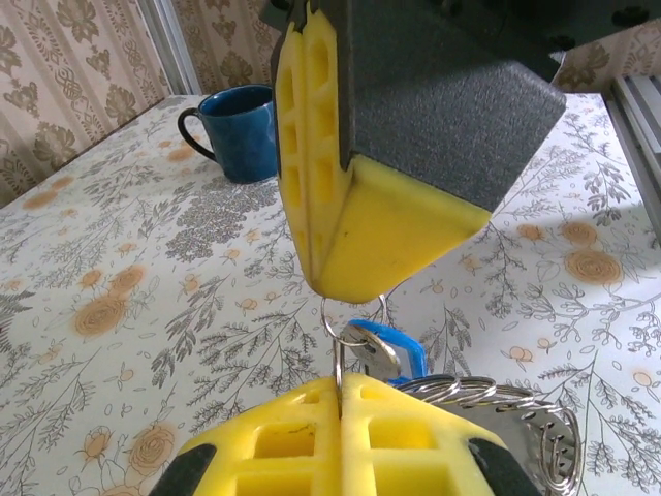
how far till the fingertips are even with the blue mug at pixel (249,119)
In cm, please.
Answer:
35.8 cm
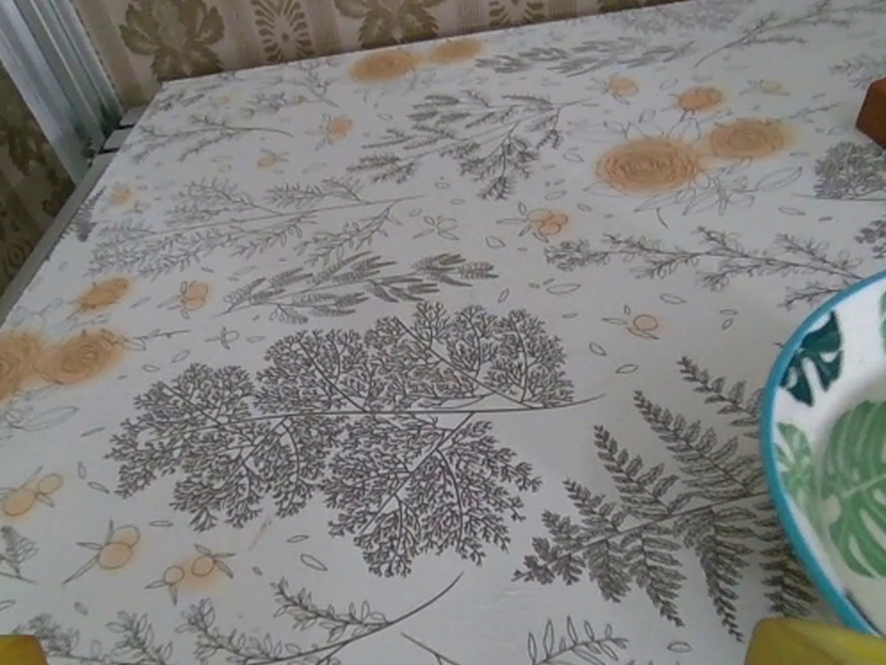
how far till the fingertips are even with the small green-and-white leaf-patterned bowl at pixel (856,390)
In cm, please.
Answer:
6.9 cm
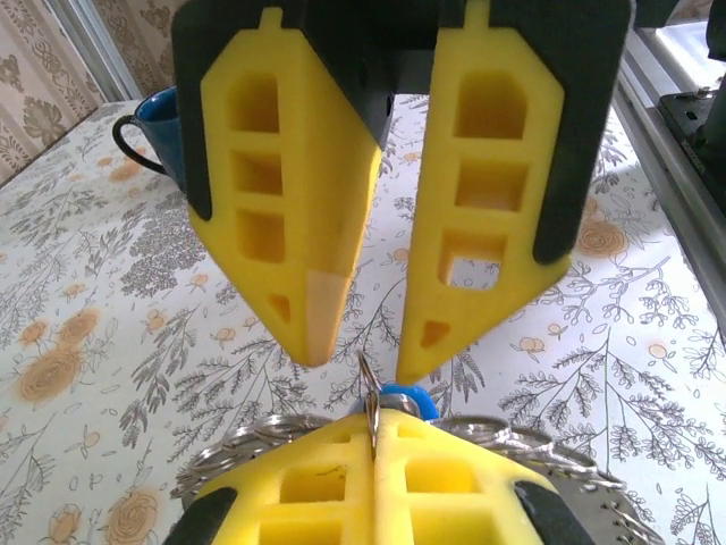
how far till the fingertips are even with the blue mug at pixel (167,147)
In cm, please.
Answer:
33.9 cm
